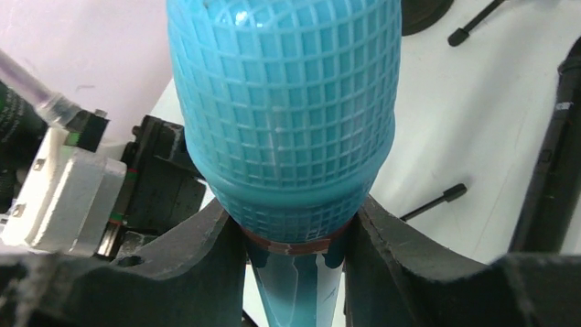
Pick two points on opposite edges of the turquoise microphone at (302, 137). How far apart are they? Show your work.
True size ≈ 4.2 cm
Edge pixels: (186, 141), (393, 134)
Apparent size = √((393 - 186)² + (141 - 134)²) = 207 px
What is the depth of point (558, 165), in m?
0.308
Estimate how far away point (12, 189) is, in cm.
24.1
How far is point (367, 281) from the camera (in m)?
0.091
